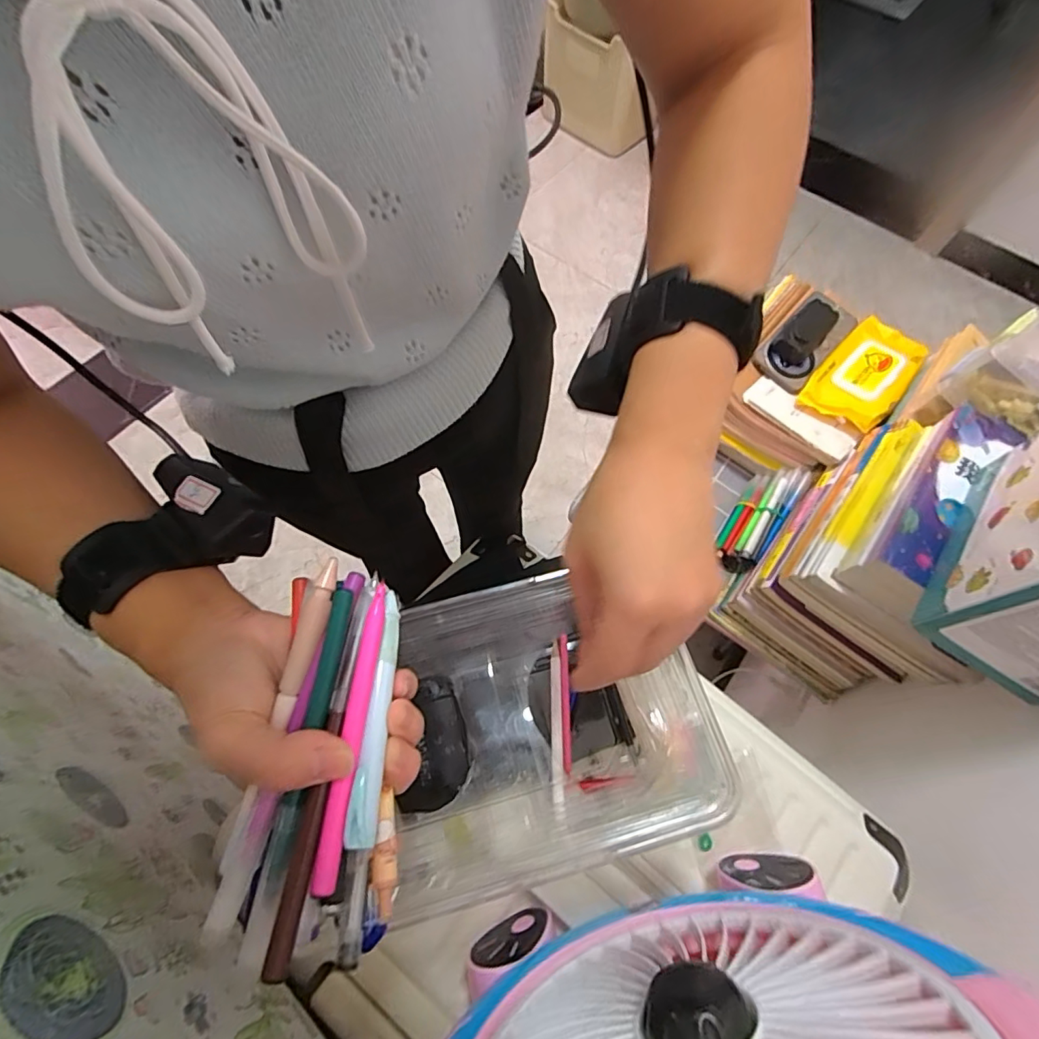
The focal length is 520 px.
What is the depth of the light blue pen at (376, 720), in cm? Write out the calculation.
Edge pixels: (391, 592), (358, 851)
Actual span across the line of sight ≈ 11.3 cm
Apparent span = sqrt((391 - 358)^2 + (851 - 592)^2) = 261 px
Distance = focal length * actual span / apparent span = 520 * 11.3 / 261 = 22.5 cm
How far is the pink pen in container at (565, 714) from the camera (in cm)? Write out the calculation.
Edge pixels: (564, 637), (568, 774)
Actual span across the line of sight ≈ 9.1 cm
Apparent span = sqrt((568 - 564)^2 + (774 - 637)^2) = 137 px
Distance = focal length * actual span / apparent span = 520 * 9.1 / 137 = 34.5 cm
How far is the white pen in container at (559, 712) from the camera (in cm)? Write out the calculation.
Edge pixels: (560, 637), (560, 808)
Actual span across the line of sight ≈ 11.1 cm
Apparent span = 808 - 637 = 171 px
Distance = focal length * actual span / apparent span = 520 * 11.1 / 171 = 33.8 cm
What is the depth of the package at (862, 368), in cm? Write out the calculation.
Edge pixels: (893, 328), (832, 419)
Actual span across the line of sight ≈ 15.1 cm
Apparent span = sqrt((893 - 832)^2 + (419 - 328)^2) = 110 px
Distance = focal length * actual span / apparent span = 520 * 15.1 / 110 = 71.4 cm
